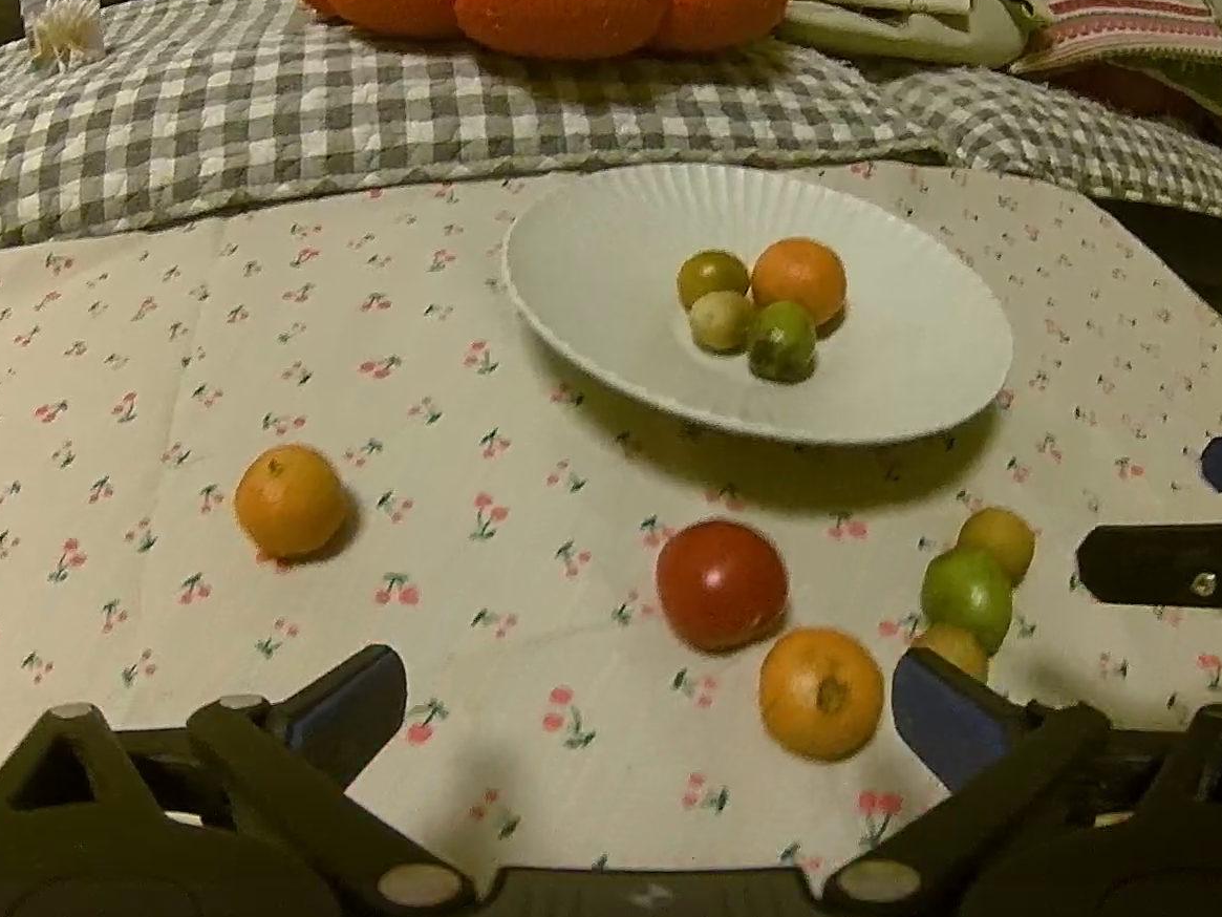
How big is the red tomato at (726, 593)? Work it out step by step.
True size ~ 3.7 cm
Edge pixels: (696, 523), (748, 645)
Size in the image = sqrt((748 - 696)**2 + (645 - 523)**2) = 133 px
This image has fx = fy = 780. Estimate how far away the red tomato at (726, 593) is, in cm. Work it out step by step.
Depth = focal length * true size / size in the image = 780 * 3.7 / 133 = 21.7 cm
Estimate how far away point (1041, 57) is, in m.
0.615
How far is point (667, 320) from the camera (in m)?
0.331
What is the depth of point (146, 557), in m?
0.220
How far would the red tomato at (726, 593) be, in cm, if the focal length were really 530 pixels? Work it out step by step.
Depth = focal length * true size / size in the image = 530 * 3.7 / 133 = 14.7 cm
